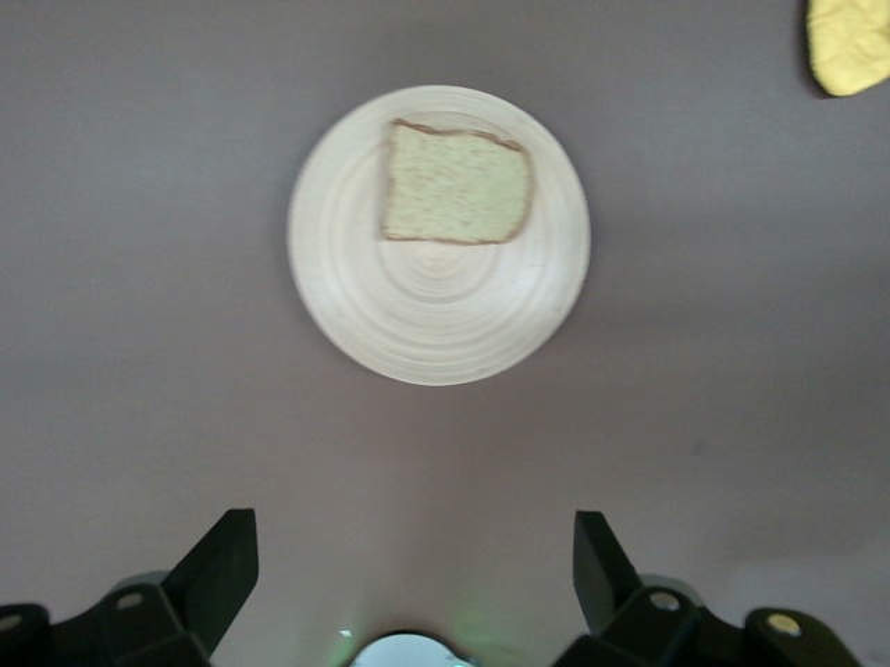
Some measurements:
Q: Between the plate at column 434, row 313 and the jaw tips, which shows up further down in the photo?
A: the jaw tips
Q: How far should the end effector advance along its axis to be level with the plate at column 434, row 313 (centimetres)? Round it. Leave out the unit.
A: 44
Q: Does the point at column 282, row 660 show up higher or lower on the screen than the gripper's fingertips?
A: lower
